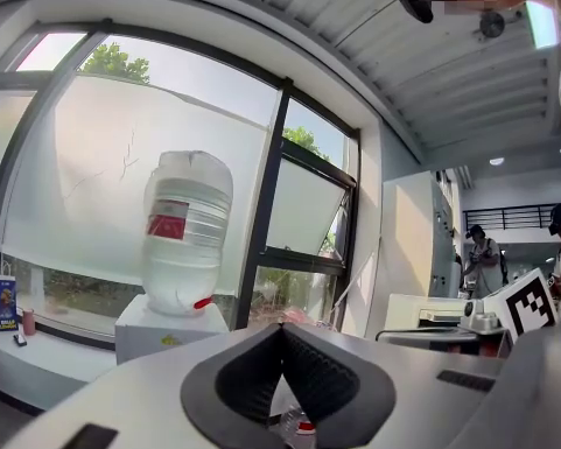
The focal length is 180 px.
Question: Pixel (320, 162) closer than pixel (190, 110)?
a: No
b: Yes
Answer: a: No

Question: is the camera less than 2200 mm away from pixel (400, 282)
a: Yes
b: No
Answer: a: Yes

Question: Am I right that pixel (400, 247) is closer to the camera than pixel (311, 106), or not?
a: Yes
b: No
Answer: a: Yes

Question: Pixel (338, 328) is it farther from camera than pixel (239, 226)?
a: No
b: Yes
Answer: b: Yes

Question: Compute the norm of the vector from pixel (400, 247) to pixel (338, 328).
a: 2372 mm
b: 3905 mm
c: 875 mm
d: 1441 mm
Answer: c: 875 mm

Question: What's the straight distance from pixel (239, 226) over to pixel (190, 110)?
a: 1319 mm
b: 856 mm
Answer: b: 856 mm

